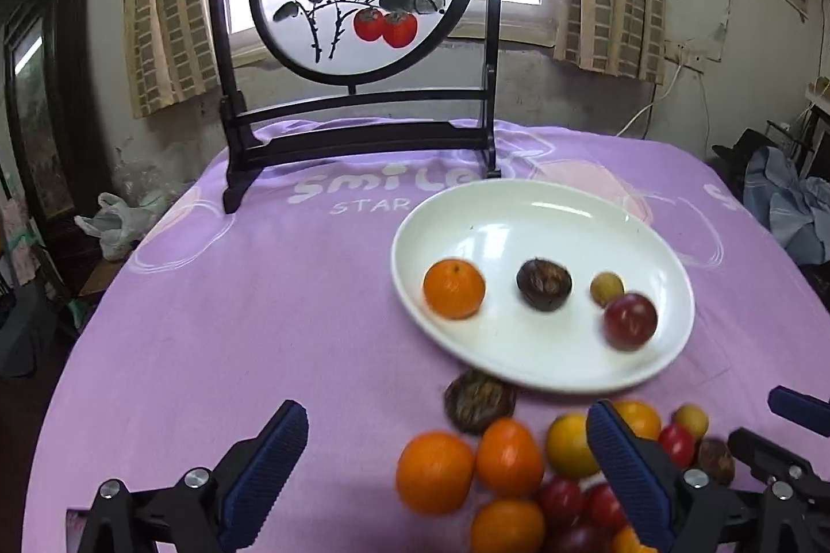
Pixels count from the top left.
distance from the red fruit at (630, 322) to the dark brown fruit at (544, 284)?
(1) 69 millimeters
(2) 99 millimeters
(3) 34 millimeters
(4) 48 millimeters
(1) 69 millimeters

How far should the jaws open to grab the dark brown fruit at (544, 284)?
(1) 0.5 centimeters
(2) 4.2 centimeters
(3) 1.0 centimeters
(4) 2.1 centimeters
(2) 4.2 centimeters

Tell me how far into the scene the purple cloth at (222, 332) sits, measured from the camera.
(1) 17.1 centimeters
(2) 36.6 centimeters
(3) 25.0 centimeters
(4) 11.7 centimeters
(3) 25.0 centimeters

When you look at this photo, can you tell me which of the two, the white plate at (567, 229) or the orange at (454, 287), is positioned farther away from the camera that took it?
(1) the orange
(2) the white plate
(2) the white plate

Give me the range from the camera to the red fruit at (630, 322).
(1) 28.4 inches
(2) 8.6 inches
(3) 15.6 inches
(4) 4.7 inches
(2) 8.6 inches

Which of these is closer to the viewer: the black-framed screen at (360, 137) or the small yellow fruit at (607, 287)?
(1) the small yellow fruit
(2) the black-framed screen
(1) the small yellow fruit

